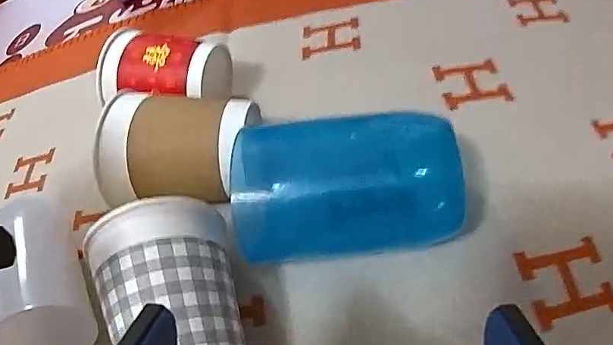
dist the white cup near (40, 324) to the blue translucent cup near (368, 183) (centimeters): 17.6
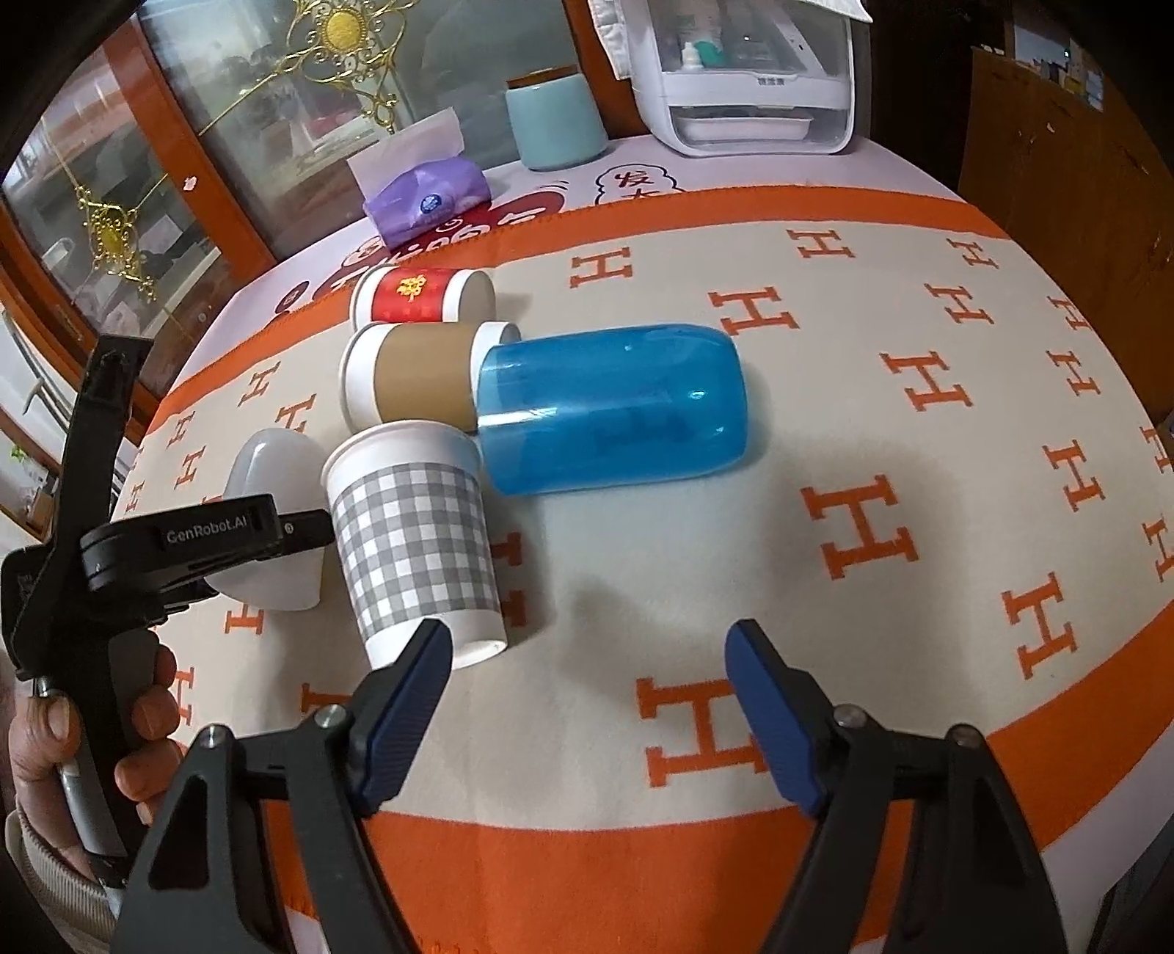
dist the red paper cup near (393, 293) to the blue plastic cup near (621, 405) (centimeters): 17.3
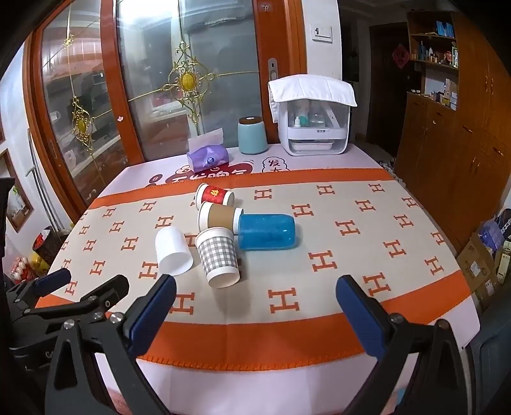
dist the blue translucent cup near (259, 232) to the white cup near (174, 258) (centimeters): 15.9
